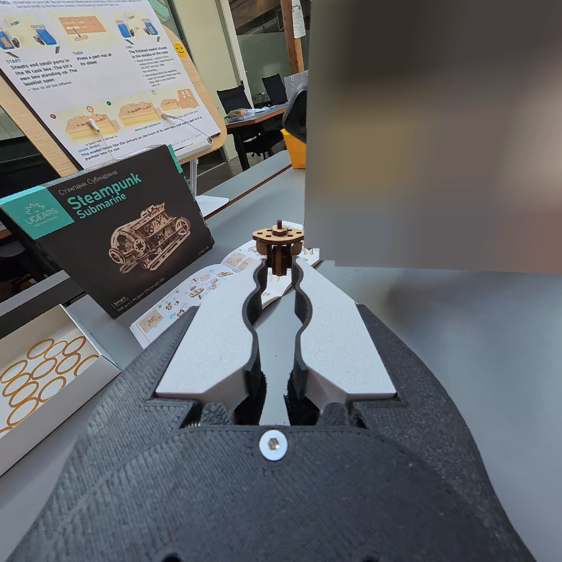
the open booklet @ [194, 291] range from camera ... 0.322 metres
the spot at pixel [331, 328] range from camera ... 0.084 metres
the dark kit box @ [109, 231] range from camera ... 0.298 metres
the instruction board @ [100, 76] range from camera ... 0.394 metres
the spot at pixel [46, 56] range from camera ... 0.352 metres
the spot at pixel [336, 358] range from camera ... 0.073 metres
